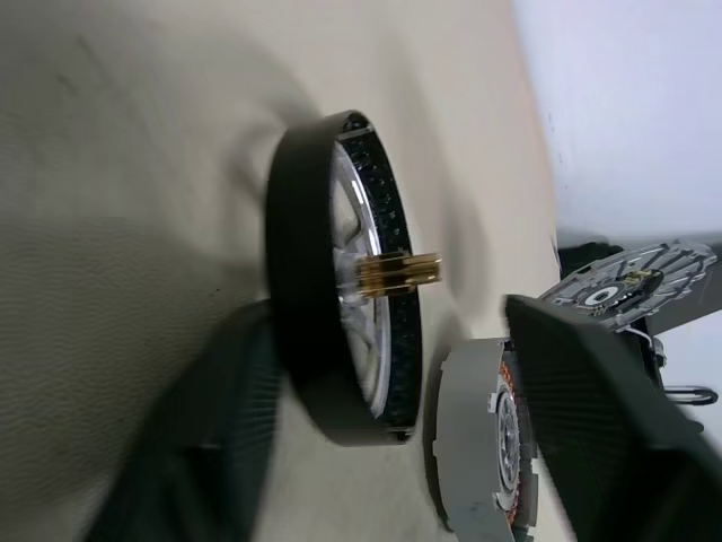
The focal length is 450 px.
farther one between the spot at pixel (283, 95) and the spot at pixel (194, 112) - The spot at pixel (283, 95).
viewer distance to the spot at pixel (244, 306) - 9.6 centimeters.
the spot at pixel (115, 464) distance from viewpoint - 6.9 centimeters.
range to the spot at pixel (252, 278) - 10.2 centimeters.
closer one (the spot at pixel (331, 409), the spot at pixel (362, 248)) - The spot at pixel (331, 409).
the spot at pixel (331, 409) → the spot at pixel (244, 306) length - 2.9 centimeters.
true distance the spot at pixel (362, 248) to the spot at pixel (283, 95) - 5.3 centimeters.
